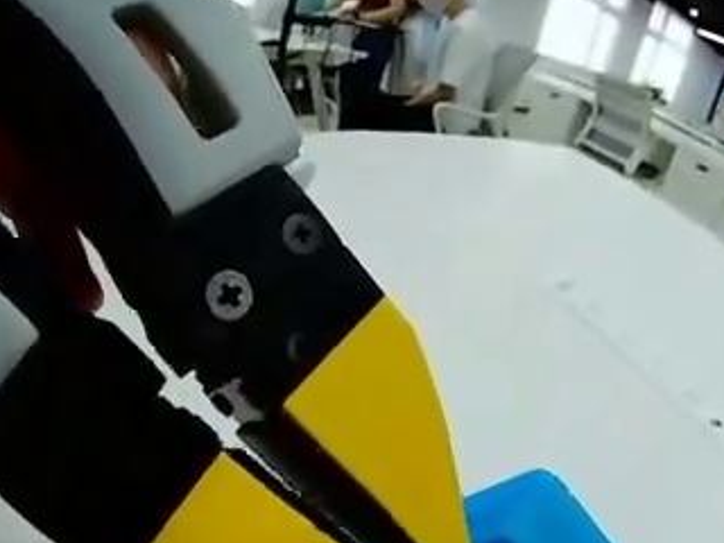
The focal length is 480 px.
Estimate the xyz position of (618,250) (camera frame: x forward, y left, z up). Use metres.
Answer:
(0.561, -0.332, 0.036)

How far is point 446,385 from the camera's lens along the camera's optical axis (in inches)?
12.21

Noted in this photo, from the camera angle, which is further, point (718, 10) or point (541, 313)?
point (718, 10)

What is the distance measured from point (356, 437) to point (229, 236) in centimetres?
3.1

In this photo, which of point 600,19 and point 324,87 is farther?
point 600,19

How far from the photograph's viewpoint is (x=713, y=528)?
0.217 m

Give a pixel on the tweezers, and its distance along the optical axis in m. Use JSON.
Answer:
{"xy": [349, 523], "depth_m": 0.066}

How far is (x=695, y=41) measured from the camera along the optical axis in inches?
171.36

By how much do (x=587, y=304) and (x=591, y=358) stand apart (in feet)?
0.291

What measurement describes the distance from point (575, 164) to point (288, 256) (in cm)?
97.3

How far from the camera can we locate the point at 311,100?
2.299 metres

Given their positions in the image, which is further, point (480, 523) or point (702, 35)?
point (702, 35)

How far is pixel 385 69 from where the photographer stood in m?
2.217

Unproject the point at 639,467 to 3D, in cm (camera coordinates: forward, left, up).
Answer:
(26.1, -18.4, -12.9)

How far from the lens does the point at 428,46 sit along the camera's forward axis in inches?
77.99

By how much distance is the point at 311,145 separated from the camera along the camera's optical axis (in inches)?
27.49

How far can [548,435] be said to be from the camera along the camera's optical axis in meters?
0.280

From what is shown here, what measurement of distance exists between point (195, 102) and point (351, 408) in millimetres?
50
